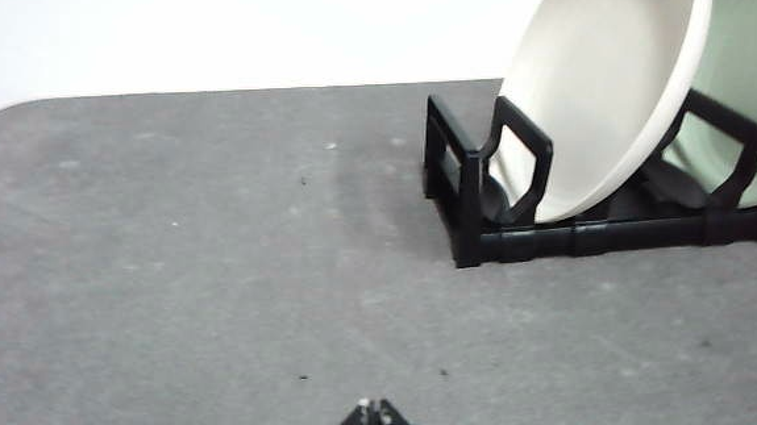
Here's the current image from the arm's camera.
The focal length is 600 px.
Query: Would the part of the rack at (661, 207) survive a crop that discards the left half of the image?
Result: yes
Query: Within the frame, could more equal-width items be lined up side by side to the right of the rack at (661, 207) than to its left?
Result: no
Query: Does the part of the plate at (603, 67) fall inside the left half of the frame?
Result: no
